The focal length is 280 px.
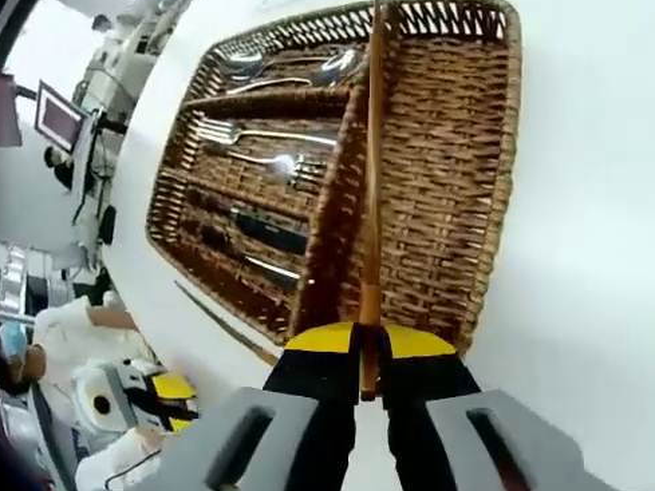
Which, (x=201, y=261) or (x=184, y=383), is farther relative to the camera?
(x=201, y=261)

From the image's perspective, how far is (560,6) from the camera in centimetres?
10.3

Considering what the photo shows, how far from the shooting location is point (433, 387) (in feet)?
0.234

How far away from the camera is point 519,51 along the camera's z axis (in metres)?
0.094

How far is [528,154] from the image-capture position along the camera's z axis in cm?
13.5

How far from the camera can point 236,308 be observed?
19.2 cm

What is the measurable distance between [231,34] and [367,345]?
465 millimetres

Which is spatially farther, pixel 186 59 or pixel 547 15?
pixel 186 59

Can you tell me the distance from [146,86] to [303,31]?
2.077 feet

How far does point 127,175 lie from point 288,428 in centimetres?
66.1

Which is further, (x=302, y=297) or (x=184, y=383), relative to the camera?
(x=184, y=383)

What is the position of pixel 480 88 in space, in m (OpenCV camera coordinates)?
(0.099, -0.101, 0.145)

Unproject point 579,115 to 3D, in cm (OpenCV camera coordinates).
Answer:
(15.8, -7.7, 11.2)

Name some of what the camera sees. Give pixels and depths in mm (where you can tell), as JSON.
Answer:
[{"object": "white table", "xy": [643, 173]}, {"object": "long brown chopstick", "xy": [374, 158], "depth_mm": 113}, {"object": "wicker tray", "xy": [476, 158], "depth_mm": 149}]

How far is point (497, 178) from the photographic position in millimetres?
104

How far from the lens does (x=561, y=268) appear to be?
0.401 feet

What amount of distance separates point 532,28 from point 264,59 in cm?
26.6

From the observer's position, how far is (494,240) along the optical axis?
0.343 feet
